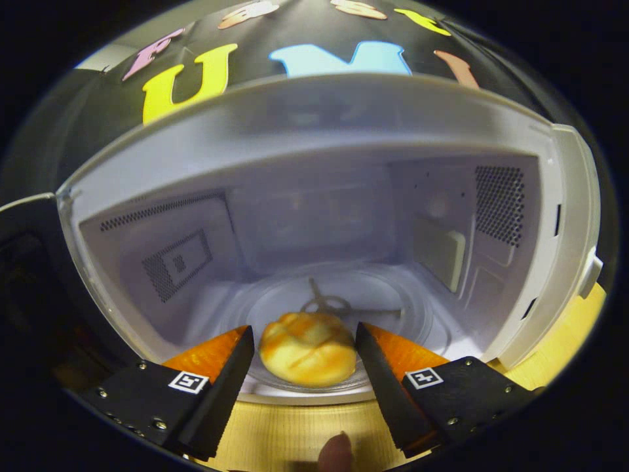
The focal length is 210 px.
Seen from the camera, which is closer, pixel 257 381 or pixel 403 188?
pixel 257 381

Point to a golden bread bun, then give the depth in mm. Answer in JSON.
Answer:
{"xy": [308, 358], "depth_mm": 110}

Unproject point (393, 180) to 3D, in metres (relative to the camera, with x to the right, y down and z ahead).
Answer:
(0.115, -0.093, 0.289)

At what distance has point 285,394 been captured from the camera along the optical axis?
124 mm

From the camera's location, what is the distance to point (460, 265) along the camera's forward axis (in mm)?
165

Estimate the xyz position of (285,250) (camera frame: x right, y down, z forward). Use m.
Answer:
(-0.046, 0.026, 0.342)

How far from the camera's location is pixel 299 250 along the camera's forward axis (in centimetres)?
34.2

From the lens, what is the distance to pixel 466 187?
0.14 m

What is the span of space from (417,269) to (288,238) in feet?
0.65

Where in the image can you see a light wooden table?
(298, 425)

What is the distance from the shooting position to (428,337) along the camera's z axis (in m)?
0.16

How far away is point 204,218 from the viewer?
9.50 inches

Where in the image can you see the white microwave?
[298, 131]

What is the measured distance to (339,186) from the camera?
0.979 feet

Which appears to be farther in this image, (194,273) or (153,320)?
(194,273)

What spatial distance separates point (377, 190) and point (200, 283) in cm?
27.5

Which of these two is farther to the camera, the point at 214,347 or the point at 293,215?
the point at 293,215

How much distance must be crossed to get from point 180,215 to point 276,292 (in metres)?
0.17

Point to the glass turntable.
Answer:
(396, 309)

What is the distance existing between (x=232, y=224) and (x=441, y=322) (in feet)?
1.05

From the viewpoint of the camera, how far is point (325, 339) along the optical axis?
12.0cm
